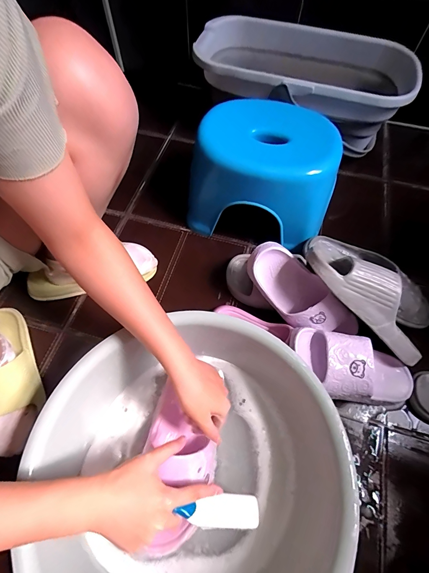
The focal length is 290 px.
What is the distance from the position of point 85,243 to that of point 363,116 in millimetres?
703

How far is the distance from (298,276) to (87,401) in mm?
405

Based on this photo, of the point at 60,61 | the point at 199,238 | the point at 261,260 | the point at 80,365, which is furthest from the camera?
the point at 199,238

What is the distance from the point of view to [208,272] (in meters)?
0.66

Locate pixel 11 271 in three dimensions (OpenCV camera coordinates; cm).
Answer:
(-34.2, -2.5, 48.8)

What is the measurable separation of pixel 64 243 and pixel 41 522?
0.905 feet

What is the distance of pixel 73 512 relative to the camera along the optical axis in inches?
11.61

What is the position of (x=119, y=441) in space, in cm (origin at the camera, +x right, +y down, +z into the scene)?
(-14.9, 24.2, 45.3)

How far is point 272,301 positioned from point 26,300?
48.7 cm

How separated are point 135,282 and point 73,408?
213mm

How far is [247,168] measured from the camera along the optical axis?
50.6 cm

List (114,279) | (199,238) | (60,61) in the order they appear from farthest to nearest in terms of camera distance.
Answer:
(199,238) → (114,279) → (60,61)

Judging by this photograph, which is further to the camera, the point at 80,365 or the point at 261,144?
the point at 261,144

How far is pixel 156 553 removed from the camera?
0.39 meters

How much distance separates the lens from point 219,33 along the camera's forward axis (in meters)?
0.77

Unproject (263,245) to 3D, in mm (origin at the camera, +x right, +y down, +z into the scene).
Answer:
(88, -73, 520)

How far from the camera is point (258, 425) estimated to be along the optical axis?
0.47 metres

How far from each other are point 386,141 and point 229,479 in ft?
3.17

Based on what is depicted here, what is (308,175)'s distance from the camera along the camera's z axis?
1.711ft

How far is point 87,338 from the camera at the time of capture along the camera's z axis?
1.866 feet

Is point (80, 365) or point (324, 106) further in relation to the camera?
point (324, 106)

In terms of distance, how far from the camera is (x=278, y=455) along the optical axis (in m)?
0.44

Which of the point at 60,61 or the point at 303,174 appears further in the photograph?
the point at 303,174
